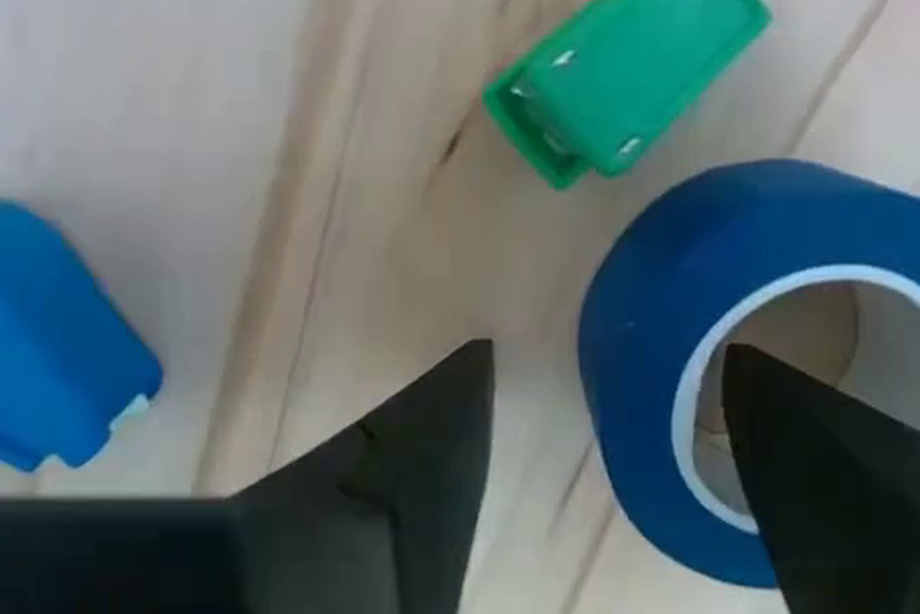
Question: If this photo were rotated a full 360 degrees, would the blue stapler @ (27, 363) end up to the left or right of the tape roll @ (775, 225)?
Answer: left

Question: To close the horizontal gap between the blue stapler @ (27, 363) and the gripper by moving only the blue stapler @ (27, 363), should it be shifted right or left?
Answer: right

Question: In a top-to-bottom list of what's in the photo, would the blue stapler @ (27, 363) be placed ahead of the tape roll @ (775, 225)?
Answer: no

Question: If your eyes travel up the frame, which of the tape roll @ (775, 225) or the blue stapler @ (27, 363) is the final one they meet?
Answer: the tape roll

